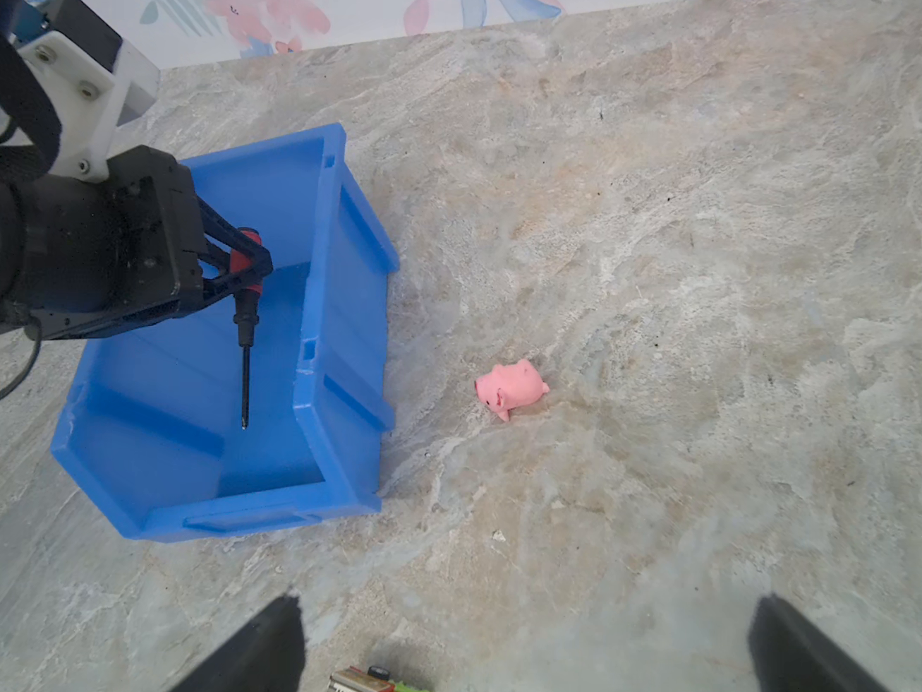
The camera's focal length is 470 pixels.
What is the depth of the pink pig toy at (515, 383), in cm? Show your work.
True size ≈ 4.1 cm
Opposite edges: (485, 405), (536, 369)
Apparent size = sqrt((536 - 485)^2 + (405 - 369)^2) = 62 px
Distance = focal length * true size / apparent size = 470 * 4.1 / 62 = 31.1 cm
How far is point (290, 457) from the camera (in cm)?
35.4
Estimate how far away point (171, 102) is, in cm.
58.6
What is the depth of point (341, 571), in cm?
31.5
